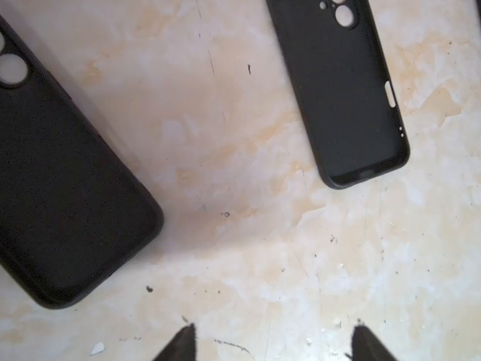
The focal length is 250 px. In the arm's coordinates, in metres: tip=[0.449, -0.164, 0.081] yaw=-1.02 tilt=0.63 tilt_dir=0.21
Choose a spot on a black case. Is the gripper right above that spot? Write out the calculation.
Black case: pixel (26, 154)
Spot straight below the gripper: (246, 297)
Error right in the image ≈ -0.122 m
Error up in the image ≈ 0.081 m
Image right, in the arm's axes = (cos(yaw), sin(yaw)) = (cos(-1.02), sin(-1.02)) = (0.523, -0.852)
Image up, in the arm's axes = (-sin(yaw), cos(yaw)) = (0.852, 0.523)
Move = error right × image right + error up × image up = -0.122 × (0.523, -0.852) + 0.081 × (0.852, 0.523) = (0.005, 0.146) m
Goal = tip + move = (0.449, -0.164) + (0.005, 0.146) = (0.454, -0.018) m
Distance to move = √(0.005² + 0.146²) = 0.146 m
Lined up (within 0.02 m)? 0.146 ≥ 0.02, so no
